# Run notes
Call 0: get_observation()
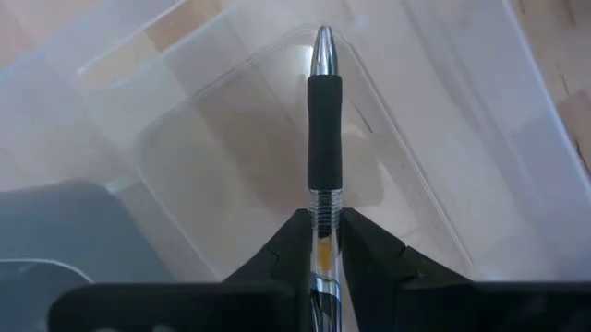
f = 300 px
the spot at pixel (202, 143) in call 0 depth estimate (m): 0.145
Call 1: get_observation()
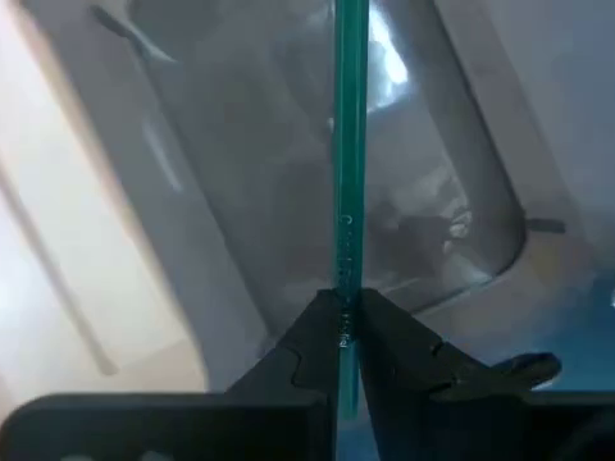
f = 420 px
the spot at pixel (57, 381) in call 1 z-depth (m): 0.187
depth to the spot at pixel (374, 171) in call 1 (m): 0.172
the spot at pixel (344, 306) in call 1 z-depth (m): 0.096
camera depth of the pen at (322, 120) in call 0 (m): 0.101
